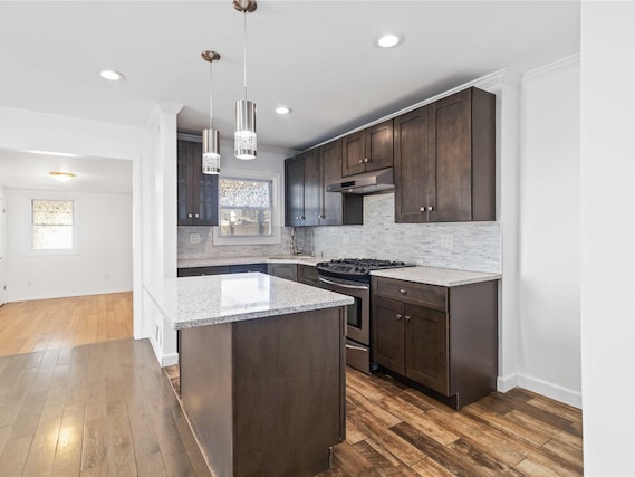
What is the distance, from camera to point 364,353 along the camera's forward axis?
10.1 ft

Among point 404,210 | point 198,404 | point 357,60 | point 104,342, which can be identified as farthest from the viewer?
point 104,342

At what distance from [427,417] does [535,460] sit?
62 cm

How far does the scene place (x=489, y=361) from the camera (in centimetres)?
272

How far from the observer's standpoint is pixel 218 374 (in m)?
1.71

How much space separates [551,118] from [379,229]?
1809 mm

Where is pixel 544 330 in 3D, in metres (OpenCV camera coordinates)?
(1.71, 0.69, 2.68)

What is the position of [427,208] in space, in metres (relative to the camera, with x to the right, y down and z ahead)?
(0.91, -0.25, 2.89)

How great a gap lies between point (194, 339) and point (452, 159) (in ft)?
7.40

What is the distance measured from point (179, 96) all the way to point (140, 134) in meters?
1.22

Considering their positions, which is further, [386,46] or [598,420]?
[386,46]

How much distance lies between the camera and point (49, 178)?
18.5ft

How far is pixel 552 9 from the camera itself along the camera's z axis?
1.92m

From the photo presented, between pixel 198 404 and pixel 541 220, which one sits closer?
pixel 198 404

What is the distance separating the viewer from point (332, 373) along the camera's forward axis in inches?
72.1

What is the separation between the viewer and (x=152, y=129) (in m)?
3.71

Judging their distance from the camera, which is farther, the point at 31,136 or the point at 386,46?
the point at 31,136

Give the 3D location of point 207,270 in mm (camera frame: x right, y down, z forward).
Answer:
(-1252, 367, 3838)

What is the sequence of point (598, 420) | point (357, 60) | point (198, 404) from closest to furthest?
point (598, 420), point (198, 404), point (357, 60)

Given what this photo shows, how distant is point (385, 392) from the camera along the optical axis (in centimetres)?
273

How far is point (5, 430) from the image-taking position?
2.13 m

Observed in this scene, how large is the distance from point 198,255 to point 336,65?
9.43ft

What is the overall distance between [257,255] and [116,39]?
309cm
